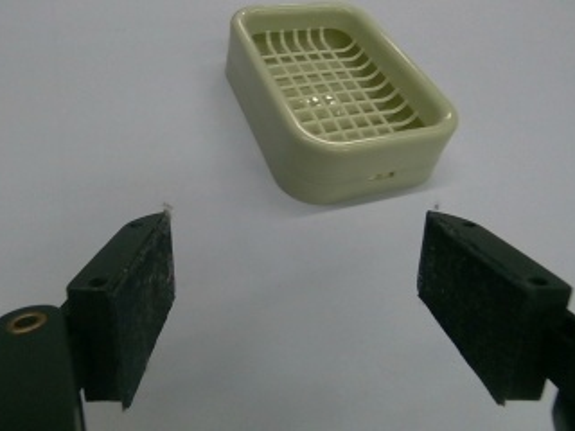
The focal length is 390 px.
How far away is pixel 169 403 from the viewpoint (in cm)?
12.1

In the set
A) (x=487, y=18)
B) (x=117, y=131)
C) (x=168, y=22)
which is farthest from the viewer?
(x=487, y=18)

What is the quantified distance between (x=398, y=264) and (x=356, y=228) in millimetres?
23

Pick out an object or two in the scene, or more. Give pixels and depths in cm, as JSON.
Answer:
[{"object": "soap dish", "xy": [338, 99], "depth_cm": 20.6}]

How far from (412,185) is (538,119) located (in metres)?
0.118

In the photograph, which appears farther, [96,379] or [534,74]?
[534,74]

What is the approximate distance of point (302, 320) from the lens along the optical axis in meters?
0.146

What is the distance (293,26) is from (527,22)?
228 millimetres

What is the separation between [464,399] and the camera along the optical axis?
138mm

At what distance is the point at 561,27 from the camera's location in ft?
1.123

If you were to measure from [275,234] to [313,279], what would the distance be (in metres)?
0.025

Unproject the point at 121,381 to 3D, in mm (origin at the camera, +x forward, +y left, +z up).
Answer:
(68, 30, -30)

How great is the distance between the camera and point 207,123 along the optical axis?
203 millimetres

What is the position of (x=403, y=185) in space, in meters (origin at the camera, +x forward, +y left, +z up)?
(0.194, -0.056, 0.014)

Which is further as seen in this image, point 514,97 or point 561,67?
point 561,67

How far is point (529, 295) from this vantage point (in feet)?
0.231

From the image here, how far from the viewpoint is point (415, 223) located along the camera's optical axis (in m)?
0.184

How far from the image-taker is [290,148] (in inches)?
6.57
